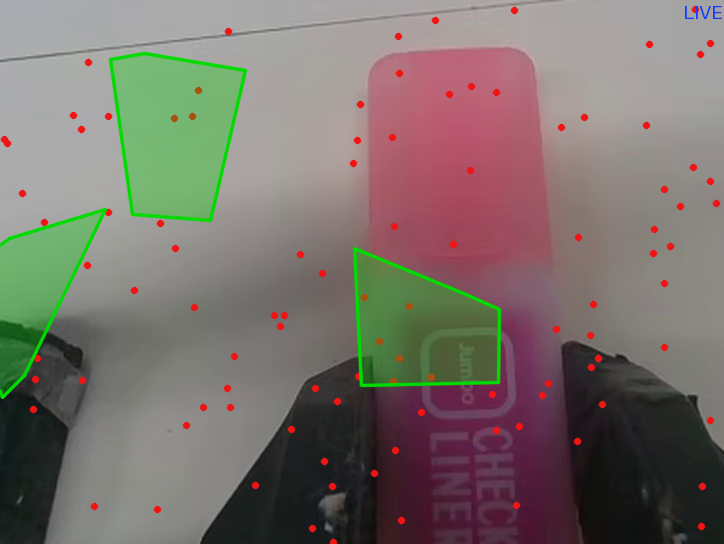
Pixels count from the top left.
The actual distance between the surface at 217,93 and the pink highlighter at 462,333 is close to 2.5 inches.
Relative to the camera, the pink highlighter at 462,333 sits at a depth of 3.3 inches.
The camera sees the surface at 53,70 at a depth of 4.9 inches.
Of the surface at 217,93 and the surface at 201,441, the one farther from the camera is the surface at 217,93.
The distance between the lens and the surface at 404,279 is 3.4 inches.
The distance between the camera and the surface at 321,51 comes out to 4.8 inches.
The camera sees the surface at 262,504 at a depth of 2.6 inches.
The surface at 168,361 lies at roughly 4.1 inches from the camera.
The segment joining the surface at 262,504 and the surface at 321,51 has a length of 3.2 inches.
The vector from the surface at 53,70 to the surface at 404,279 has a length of 3.0 inches.
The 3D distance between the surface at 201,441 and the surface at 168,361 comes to 0.5 inches.
